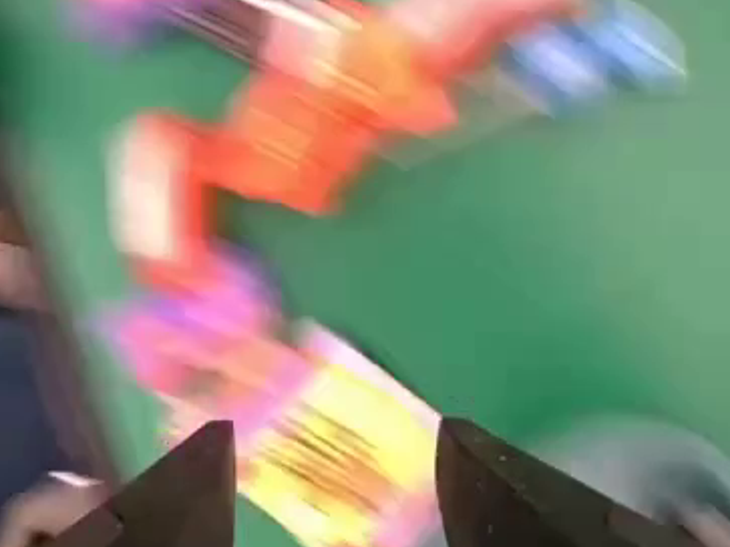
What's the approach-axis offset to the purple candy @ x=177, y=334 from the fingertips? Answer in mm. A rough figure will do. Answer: 144 mm ahead.
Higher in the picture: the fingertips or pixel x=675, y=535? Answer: The fingertips are higher in the picture.
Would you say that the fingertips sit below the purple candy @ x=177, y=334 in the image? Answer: Yes.
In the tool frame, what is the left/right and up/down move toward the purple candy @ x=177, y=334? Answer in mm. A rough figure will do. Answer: Move the gripper 48 mm to the left and 33 mm down.
